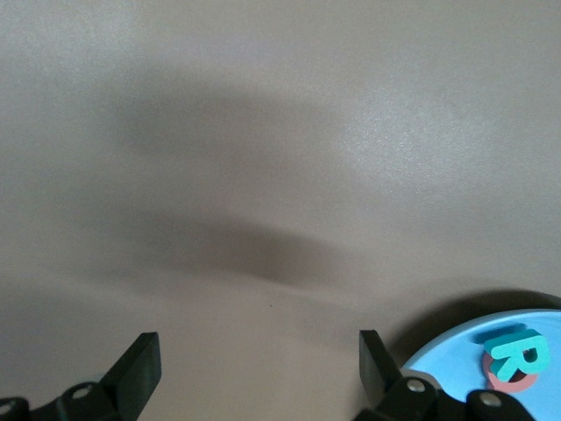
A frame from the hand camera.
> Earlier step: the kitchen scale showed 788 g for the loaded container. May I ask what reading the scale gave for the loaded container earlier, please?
788 g
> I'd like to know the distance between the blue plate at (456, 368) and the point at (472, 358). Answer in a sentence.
The direct distance between the blue plate at (456, 368) and the point at (472, 358) works out to 1.3cm.
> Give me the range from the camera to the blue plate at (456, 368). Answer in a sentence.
The estimated depth of the blue plate at (456, 368) from the camera is 22.2cm.
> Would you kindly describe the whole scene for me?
A mostly bare, pale beige-grey surface fills the view, with soft shadows and glossy reflections across it. Two black gripper fingers reach in from the bottom edge. At the lower right is part of a blue dish holding a teal letter-shaped piece on top of a pinkish-red one.
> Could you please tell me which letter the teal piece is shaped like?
The teal piece is shaped like the letter R.
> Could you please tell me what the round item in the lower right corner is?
It looks like a light blue plate or shallow dish, partly cut off by the edge of the photo.
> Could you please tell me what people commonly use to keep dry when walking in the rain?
An umbrella or a raincoat
